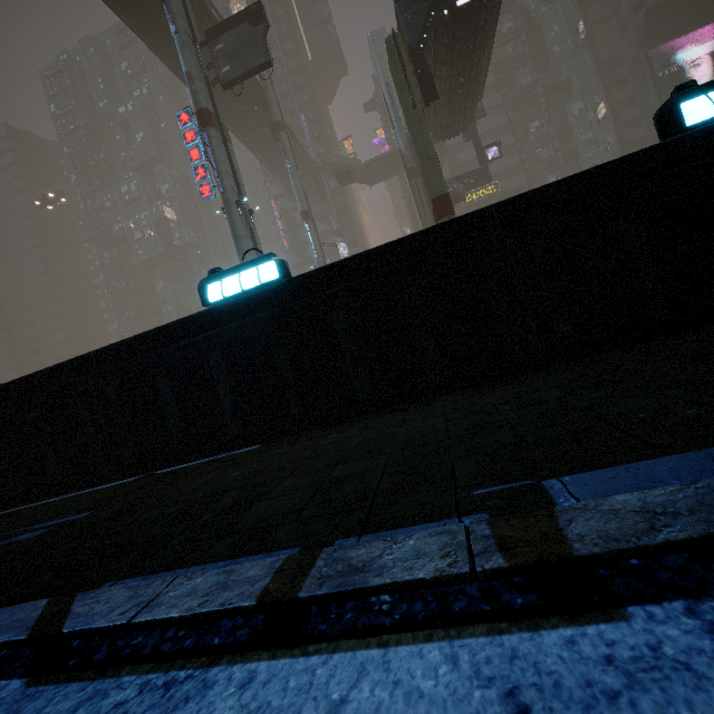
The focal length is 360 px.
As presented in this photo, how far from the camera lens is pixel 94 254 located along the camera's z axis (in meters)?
71.6

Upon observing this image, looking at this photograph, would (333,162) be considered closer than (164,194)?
Yes

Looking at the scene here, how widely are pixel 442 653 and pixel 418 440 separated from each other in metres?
1.84

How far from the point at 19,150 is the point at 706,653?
375 feet

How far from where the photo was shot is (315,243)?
3425 cm

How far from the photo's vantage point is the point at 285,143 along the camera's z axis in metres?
34.4

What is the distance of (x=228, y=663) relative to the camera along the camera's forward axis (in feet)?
3.35

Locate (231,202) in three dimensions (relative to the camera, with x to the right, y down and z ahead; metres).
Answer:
(-6.72, -8.28, 19.12)

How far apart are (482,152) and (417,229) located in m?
25.0

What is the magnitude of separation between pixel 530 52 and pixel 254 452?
226ft

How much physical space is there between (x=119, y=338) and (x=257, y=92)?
56727 mm

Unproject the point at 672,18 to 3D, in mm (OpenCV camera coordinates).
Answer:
(40609, -43628, 46000)

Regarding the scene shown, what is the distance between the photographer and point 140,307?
225 feet

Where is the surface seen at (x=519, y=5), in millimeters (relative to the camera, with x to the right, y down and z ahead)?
(24965, -54134, 54906)

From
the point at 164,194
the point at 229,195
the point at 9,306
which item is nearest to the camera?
the point at 229,195

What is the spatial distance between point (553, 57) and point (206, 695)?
72.7 metres

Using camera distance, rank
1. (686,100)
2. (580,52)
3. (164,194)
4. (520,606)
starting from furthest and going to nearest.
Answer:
(164,194) → (580,52) → (686,100) → (520,606)

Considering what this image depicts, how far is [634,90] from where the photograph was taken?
51.0 metres

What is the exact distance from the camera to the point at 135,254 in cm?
6644

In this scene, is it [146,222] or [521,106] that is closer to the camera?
[521,106]

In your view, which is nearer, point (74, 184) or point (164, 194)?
point (164, 194)

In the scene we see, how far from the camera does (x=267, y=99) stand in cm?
3462

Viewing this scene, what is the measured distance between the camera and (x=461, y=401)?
12.0 ft
